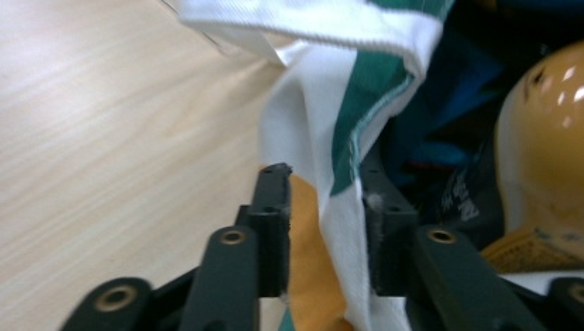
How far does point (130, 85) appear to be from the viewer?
23.6 cm

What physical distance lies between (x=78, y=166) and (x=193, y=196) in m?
0.07

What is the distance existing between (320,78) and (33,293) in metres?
0.17

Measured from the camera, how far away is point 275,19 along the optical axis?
9.8 centimetres

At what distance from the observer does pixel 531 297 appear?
6.0 centimetres

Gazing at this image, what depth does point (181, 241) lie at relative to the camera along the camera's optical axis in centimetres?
17.1

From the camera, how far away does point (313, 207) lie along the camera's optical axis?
12.4 centimetres

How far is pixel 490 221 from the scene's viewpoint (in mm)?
104

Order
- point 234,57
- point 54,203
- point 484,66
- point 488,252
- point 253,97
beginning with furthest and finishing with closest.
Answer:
point 234,57 → point 253,97 → point 54,203 → point 484,66 → point 488,252

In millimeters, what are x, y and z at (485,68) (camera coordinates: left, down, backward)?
(-88, -44, -137)

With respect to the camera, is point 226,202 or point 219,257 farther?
point 226,202

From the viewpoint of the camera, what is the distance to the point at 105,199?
179 mm

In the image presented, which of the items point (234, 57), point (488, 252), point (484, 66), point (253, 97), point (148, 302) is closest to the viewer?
point (148, 302)

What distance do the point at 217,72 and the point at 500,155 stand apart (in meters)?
0.22

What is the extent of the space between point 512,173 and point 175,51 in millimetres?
262

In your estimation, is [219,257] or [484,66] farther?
[484,66]

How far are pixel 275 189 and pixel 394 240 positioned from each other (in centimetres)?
3.5

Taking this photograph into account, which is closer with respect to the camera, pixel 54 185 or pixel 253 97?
pixel 54 185

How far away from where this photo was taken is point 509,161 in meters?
0.09

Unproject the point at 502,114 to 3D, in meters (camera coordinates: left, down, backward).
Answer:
(-0.066, -0.016, -0.095)

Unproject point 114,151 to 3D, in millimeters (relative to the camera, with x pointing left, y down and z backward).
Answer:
(115, -9, -197)

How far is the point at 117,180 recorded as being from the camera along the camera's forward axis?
18.6 centimetres

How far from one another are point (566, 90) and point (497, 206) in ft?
0.13
